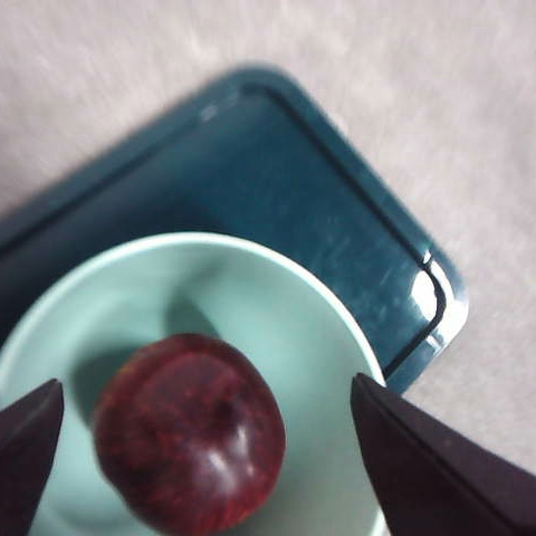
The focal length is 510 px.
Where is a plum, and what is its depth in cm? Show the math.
Pixel: (188, 433)
Opposite edges: (131, 358), (250, 514)
Span in pixels = √((250 - 131)² + (514 - 358)²) = 196 px
Real span ≈ 6.0 cm
Depth = focal length × real span / span in pixels = 510 × 6.0 / 196 = 15.6 cm
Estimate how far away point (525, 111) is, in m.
0.30
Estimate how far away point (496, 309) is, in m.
0.26
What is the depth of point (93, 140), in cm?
22.9
